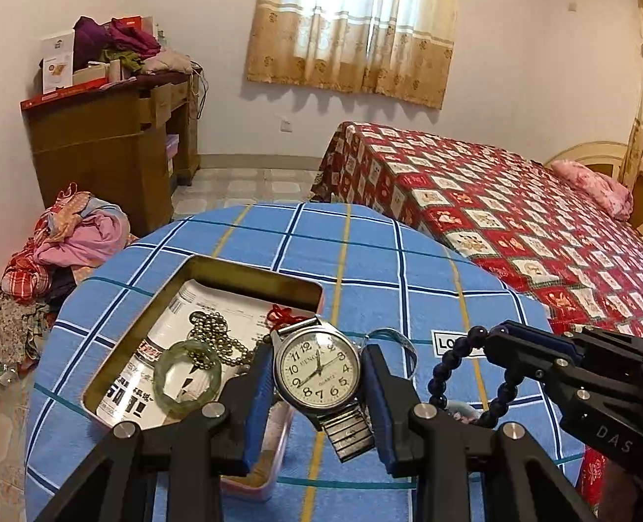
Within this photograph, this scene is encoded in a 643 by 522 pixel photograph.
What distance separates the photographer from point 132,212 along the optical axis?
1083mm

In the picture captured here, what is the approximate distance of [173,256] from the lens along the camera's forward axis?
34.3cm

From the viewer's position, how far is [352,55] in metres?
1.74

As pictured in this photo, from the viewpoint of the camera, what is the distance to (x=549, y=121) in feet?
6.05

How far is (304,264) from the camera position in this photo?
1.223ft

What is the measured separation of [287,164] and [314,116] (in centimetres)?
42.8

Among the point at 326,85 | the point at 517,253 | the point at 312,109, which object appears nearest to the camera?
the point at 517,253

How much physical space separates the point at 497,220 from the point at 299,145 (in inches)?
73.22

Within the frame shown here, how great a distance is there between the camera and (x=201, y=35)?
4.960 ft

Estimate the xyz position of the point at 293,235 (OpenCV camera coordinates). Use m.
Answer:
(-0.039, -0.036, 0.416)

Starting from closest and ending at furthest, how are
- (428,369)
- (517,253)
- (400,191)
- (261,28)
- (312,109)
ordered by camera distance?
1. (428,369)
2. (517,253)
3. (400,191)
4. (261,28)
5. (312,109)

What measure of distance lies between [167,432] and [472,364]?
29.7 centimetres

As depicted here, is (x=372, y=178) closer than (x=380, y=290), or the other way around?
(x=380, y=290)

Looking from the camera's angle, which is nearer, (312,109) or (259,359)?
(259,359)

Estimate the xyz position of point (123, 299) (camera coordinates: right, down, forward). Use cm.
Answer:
(-21.4, 3.9, 27.6)

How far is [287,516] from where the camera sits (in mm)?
151

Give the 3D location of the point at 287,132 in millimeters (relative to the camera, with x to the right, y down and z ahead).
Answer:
(-247, -961, 2107)

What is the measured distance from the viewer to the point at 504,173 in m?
1.07

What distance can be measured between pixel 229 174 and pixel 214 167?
7.30 inches

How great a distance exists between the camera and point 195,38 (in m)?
1.52

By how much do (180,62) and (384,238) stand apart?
1.45m

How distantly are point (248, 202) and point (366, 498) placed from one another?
1.75 meters

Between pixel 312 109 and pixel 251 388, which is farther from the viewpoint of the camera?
pixel 312 109
